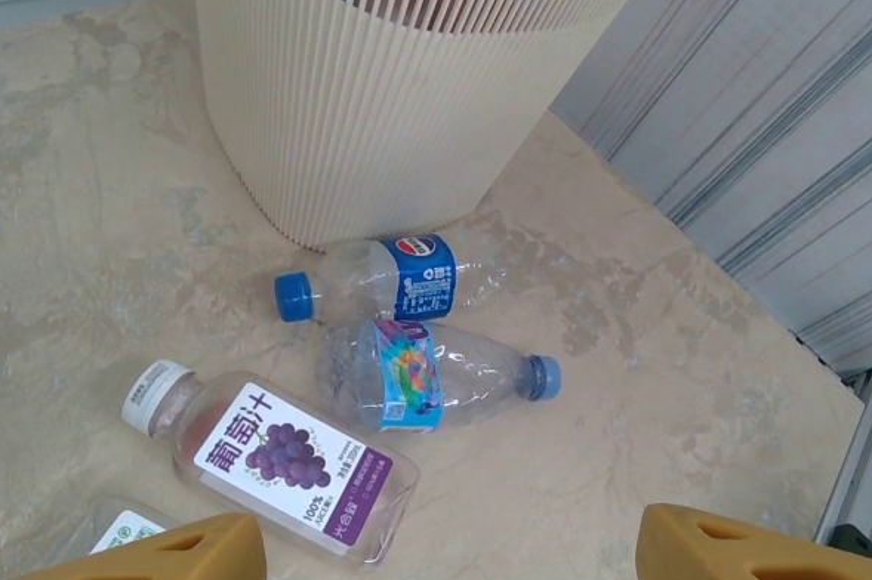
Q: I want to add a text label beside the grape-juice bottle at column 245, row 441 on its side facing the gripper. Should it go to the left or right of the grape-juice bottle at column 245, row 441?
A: right
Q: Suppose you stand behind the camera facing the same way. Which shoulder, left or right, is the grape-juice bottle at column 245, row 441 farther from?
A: right
